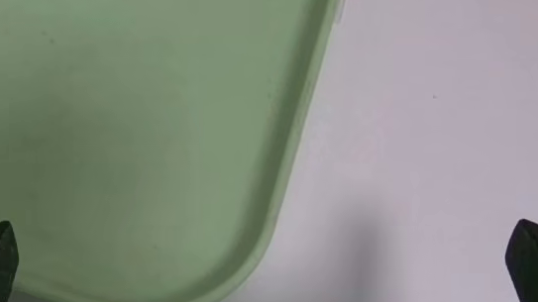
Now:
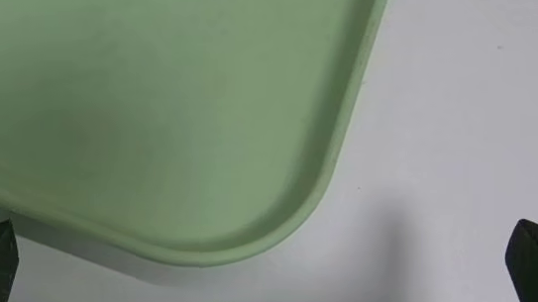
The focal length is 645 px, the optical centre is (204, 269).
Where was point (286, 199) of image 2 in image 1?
[240, 251]
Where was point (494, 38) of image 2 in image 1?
[431, 84]
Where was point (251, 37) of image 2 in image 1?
[200, 97]
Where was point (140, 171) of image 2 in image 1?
[99, 232]
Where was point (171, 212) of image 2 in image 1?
[131, 269]
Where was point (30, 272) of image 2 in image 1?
out of view
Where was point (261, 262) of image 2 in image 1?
out of view
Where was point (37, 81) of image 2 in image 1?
out of view
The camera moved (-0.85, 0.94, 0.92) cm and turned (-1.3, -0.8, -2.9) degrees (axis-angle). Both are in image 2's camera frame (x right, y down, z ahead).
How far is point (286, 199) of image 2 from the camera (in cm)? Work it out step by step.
In image 1: (240, 251)
Lens distortion: small
Without the rotation = (240, 251) rotated by (1.3, 0.8, 2.9) degrees = (250, 238)
Disparity in y = 238 - 199 = 39 px
Pixels from centre = 238 - 269 = -31 px
Depth = (focal length * move down - pixels from centre * move ahead) / disparity = (645 * 0.94 - (-31) * 0.92) / 39 = (606.3 - (-28.52)) / 39 = 634.82 / 39 = 16.3 cm
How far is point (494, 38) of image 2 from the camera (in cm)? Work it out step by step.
In image 1: (431, 84)
Lens distortion: small
Without the rotation = (431, 84) rotated by (1.3, 0.8, 2.9) degrees = (452, 79)
Disparity in x = 452 - 494 = -42 px
Pixels from centre = 452 - 204 = 248 px
Depth = (focal length * move right - pixels from centre * move ahead) / disparity = (645 * (-0.85) - 248 * 0.92) / (-42) = (-548.25 - 228.16) / (-42) = -776.41 / (-42) = 18.5 cm
